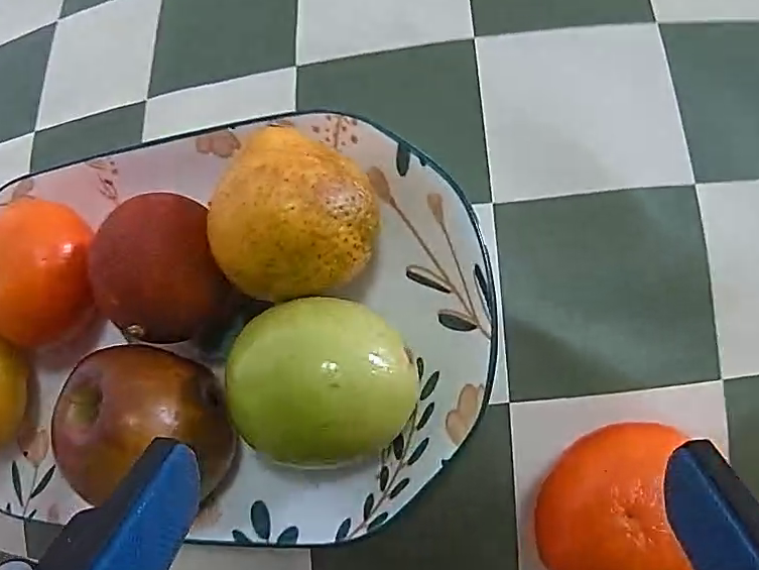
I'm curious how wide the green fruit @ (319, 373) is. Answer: approximately 5.9 centimetres
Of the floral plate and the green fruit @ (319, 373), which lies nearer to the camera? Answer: the green fruit
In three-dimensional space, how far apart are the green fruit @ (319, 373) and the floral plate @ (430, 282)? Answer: approximately 5.8 centimetres
